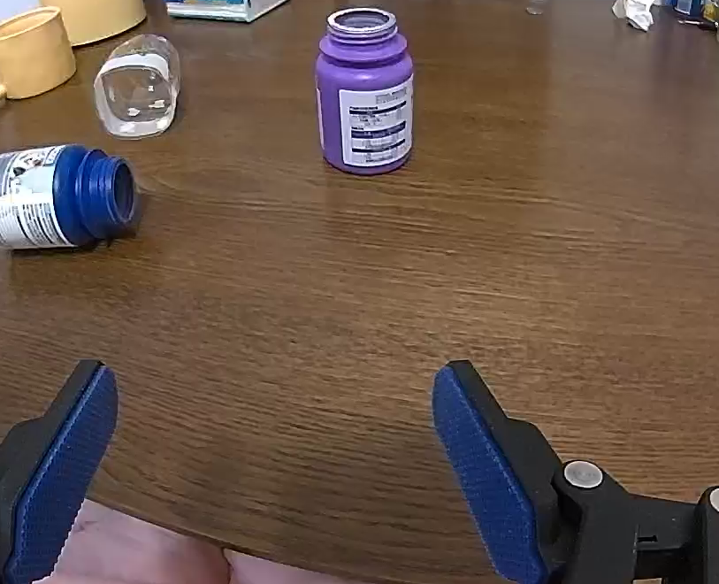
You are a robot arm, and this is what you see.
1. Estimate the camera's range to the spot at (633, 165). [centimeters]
36.1 centimeters.
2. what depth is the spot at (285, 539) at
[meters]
0.195 meters.
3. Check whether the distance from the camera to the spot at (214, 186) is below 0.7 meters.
Yes.
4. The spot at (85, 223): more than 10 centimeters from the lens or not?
Yes.
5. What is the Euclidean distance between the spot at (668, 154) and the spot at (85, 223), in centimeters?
41.9 centimeters.
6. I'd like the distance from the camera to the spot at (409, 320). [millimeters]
270 millimeters.
